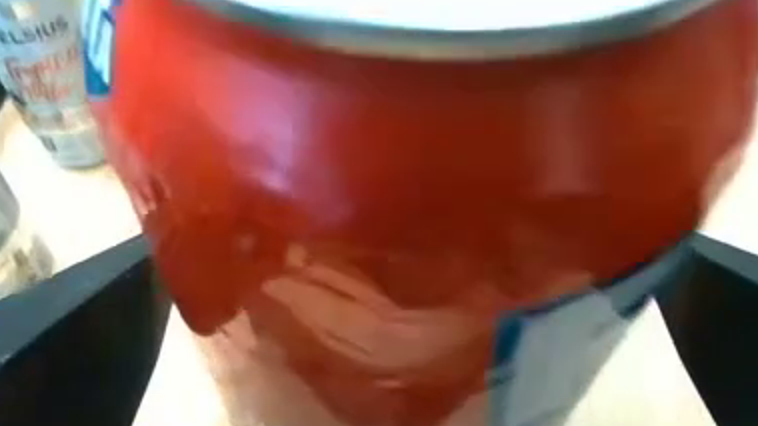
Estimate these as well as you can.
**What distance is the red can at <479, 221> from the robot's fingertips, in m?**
about 0.051 metres

